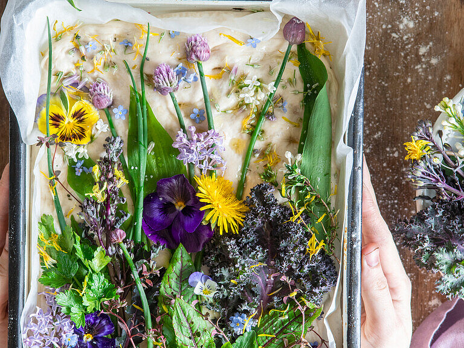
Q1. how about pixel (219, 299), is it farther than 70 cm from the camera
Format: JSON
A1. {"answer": false}

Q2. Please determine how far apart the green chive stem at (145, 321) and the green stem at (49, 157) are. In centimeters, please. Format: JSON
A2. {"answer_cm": 13.2}

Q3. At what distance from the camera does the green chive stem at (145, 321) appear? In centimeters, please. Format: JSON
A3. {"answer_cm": 48.5}

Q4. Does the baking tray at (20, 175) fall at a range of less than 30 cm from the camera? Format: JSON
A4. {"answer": false}

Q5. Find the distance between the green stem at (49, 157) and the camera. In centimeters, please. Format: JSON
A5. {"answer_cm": 49.4}

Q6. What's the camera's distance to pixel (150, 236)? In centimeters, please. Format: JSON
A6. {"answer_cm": 49.8}

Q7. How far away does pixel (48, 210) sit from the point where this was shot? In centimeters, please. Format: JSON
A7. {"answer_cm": 50.5}

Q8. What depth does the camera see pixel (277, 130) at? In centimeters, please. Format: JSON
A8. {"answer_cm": 50.5}

